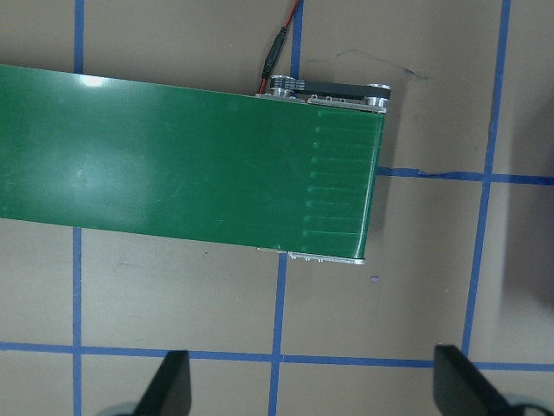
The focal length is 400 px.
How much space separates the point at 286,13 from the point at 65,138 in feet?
0.879

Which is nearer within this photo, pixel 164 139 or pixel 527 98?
pixel 164 139

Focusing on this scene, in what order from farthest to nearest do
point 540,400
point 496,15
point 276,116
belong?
point 540,400, point 496,15, point 276,116

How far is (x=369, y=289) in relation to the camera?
19.31 inches

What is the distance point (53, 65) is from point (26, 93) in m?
0.074

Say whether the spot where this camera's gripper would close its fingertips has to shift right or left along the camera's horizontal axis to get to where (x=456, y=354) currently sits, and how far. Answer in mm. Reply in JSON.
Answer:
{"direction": "right", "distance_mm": 48}

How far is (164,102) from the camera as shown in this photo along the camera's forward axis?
39.0 centimetres

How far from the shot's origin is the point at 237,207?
0.402 m

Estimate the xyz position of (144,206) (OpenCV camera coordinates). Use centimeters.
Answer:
(-13.8, 0.1, 40.1)

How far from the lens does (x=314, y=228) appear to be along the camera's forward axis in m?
0.406

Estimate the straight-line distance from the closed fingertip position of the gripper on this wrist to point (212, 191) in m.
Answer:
0.265

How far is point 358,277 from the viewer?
1.602ft

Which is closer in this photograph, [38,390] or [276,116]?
[276,116]

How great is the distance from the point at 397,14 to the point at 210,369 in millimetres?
476

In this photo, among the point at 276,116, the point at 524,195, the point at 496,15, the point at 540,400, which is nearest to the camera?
the point at 276,116

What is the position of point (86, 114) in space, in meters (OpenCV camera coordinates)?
(-0.191, -0.089, 0.391)

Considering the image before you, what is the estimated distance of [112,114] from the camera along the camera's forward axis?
39.1 centimetres

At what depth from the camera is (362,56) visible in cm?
45.4

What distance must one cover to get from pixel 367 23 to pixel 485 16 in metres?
0.135

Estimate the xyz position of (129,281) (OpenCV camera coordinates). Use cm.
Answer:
(-18.3, 9.1, 48.0)

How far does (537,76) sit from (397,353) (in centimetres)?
37.0

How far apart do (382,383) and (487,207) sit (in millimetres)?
256

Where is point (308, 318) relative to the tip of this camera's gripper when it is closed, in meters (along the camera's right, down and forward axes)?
(0.022, 0.079, 0.333)

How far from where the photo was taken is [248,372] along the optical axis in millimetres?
500

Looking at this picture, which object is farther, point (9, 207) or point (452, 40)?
point (452, 40)

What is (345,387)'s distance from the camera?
50.7cm

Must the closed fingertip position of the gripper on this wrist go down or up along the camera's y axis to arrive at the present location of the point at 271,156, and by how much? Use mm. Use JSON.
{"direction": "up", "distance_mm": 109}
